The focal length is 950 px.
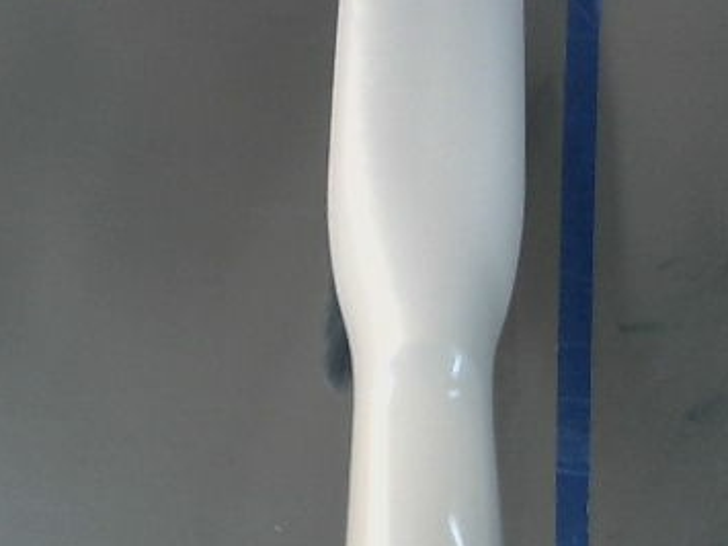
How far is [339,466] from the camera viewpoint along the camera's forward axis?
27.0 centimetres

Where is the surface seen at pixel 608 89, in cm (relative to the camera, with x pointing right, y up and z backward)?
(7.3, 5.5, -28.9)

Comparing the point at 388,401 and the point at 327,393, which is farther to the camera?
the point at 327,393

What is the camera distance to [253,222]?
0.908ft

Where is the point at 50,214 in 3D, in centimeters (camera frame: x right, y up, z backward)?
(-9.0, 1.7, -27.3)

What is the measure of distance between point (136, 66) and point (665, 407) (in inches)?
7.23

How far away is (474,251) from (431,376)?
0.023 metres

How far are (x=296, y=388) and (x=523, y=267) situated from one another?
2.96 inches

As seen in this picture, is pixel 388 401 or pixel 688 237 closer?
pixel 388 401

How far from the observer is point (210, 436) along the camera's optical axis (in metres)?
0.268

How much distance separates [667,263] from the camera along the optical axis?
0.932ft

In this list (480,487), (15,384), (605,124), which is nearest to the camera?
(480,487)

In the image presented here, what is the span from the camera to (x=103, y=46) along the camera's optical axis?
280 millimetres

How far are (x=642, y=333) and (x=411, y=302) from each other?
0.495 feet

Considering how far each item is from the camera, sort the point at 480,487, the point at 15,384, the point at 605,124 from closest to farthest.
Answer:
the point at 480,487, the point at 15,384, the point at 605,124

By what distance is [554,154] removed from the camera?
0.937ft

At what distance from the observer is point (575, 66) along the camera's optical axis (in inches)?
11.40

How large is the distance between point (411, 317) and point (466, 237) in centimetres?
1.7

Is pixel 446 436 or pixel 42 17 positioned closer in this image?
pixel 446 436

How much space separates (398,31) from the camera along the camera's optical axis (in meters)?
0.167

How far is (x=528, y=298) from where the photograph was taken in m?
0.279

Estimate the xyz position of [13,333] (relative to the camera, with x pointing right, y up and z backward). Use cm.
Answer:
(-10.0, -1.7, -26.8)

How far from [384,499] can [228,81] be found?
0.175 meters
